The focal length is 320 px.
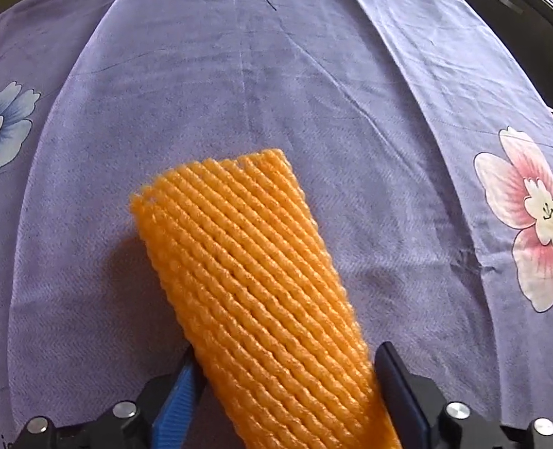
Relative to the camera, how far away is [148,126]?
0.550 ft

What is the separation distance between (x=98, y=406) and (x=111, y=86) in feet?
0.63

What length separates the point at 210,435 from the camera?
104 mm

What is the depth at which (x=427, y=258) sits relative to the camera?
0.15 meters

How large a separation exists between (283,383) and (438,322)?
0.294 feet

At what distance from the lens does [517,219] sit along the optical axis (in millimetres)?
170

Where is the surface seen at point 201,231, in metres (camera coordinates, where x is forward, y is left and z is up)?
(0.112, 0.027, -0.002)

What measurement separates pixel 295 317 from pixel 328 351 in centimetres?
1.6

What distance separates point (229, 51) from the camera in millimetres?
204

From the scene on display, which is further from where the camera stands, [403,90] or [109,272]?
[403,90]

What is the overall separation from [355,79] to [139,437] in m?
0.23

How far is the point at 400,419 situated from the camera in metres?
0.07

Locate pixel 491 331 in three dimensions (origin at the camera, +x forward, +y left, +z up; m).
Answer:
(0.133, -0.115, -0.054)

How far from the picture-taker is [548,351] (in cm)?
13.2

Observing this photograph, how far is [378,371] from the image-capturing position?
9.7 centimetres

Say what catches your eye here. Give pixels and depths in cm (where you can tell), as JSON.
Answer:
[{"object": "purple tablecloth", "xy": [294, 87], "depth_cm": 19.1}, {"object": "orange foam net", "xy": [263, 324]}]

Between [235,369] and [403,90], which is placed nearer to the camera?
[235,369]

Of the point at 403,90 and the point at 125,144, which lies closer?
the point at 125,144
